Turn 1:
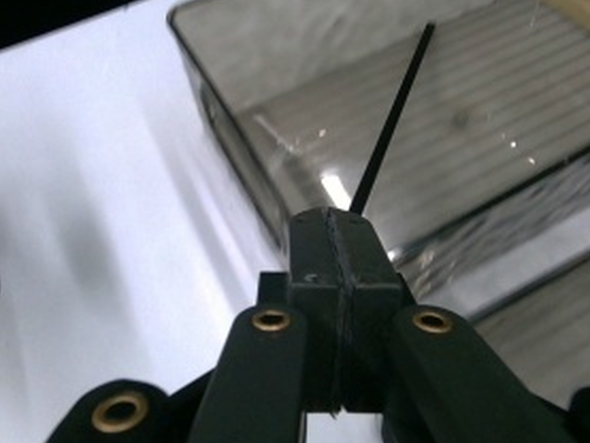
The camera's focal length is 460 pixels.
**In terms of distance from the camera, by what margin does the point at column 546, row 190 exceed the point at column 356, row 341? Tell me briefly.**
Around 8.9 cm, I think.

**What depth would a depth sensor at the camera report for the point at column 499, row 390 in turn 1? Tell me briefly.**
Looks like 5.7 cm.

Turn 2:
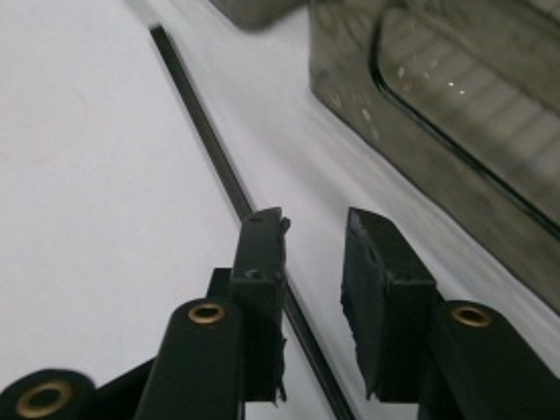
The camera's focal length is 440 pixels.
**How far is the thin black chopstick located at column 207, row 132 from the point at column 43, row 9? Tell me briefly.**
Roughly 11.5 cm in a straight line.

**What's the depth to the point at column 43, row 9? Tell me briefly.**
About 20.7 cm from the camera.

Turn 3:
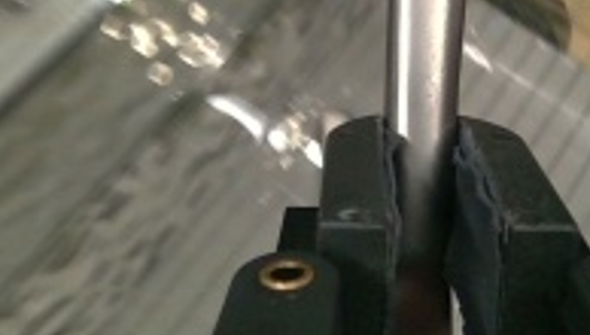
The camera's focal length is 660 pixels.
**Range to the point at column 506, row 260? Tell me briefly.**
Its depth is about 7.1 cm.

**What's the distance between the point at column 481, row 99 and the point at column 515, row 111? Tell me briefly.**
That's roughly 1.3 cm.

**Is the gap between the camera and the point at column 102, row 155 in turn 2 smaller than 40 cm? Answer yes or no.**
Yes

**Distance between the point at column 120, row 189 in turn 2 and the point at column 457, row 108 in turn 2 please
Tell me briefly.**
~12.8 cm

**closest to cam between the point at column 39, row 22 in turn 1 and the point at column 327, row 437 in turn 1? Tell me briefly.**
I'd say the point at column 327, row 437 in turn 1.

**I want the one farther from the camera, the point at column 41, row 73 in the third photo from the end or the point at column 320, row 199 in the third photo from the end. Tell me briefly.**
That's the point at column 41, row 73 in the third photo from the end.

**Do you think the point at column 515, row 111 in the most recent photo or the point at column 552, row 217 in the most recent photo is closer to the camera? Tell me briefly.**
That's the point at column 552, row 217 in the most recent photo.

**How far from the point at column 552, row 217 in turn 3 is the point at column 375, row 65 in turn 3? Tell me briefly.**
Estimated: 17.8 cm.

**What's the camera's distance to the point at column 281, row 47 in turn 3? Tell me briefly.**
Its depth is about 24.6 cm.

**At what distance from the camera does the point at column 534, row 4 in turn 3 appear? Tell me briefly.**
The point at column 534, row 4 in turn 3 sits about 24.4 cm away.

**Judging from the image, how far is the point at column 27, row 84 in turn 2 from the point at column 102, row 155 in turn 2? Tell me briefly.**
Somewhere around 5.6 cm.

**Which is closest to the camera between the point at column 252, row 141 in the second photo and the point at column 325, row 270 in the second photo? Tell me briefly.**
The point at column 325, row 270 in the second photo, it seems.

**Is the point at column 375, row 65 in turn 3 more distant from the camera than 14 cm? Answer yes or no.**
Yes

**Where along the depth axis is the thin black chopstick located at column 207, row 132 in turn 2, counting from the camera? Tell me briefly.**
The depth is 16.9 cm.

